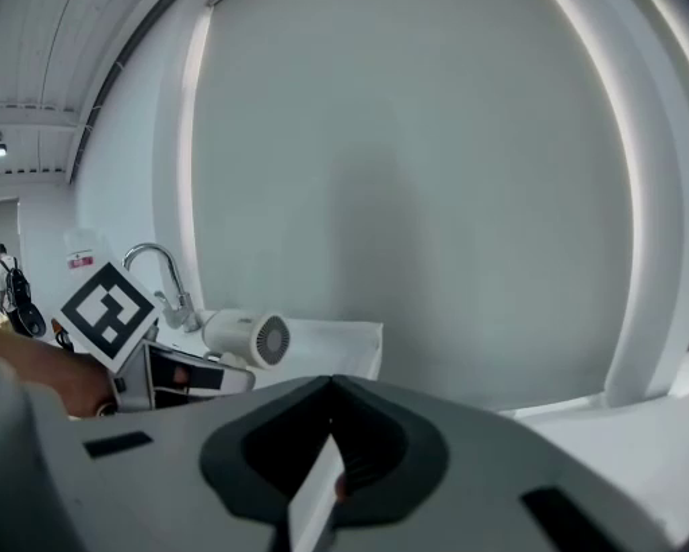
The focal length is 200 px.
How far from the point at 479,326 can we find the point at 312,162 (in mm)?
592

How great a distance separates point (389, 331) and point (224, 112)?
89.0 cm

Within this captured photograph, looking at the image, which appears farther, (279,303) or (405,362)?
(279,303)

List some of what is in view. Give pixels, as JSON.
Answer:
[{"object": "hair dryer", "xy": [245, 337]}]

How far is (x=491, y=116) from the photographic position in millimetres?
336

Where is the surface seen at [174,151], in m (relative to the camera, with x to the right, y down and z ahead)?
(-0.637, -0.468, 0.546)

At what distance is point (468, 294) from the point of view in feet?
1.452

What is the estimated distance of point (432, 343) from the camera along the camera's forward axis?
0.491 m

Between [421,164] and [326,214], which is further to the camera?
[326,214]

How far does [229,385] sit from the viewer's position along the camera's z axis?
0.170 meters

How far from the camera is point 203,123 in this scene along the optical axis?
553 mm

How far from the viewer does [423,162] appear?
408 mm

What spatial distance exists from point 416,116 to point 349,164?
0.199m

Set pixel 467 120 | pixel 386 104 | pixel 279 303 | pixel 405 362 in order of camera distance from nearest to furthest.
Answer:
1. pixel 467 120
2. pixel 386 104
3. pixel 405 362
4. pixel 279 303

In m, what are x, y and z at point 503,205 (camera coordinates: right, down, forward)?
(0.360, -0.156, 0.379)

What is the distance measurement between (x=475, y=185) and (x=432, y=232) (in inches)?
5.77

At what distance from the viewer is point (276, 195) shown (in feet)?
1.726

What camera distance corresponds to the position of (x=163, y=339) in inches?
17.38
